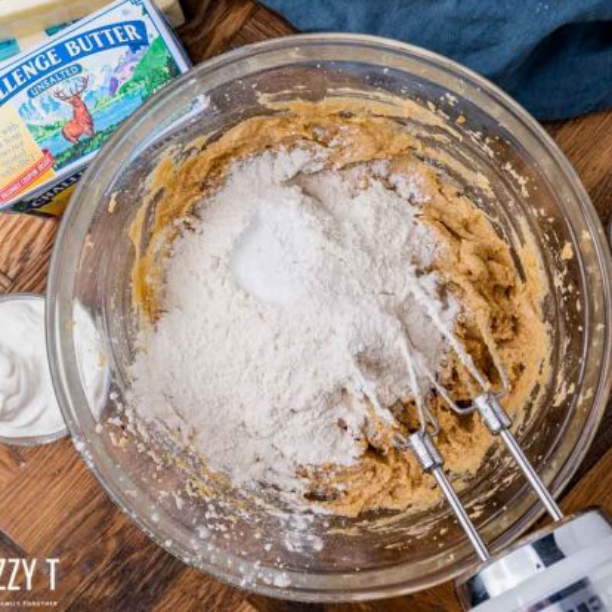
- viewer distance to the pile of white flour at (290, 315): 23.3 inches
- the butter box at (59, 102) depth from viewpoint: 24.5 inches
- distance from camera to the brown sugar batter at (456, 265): 24.2 inches
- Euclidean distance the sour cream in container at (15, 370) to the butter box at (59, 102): 5.6 inches
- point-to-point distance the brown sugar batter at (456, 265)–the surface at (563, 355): 2.7 inches
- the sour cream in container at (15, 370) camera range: 25.6 inches
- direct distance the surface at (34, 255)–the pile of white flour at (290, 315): 6.4 inches
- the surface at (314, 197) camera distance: 24.3 inches
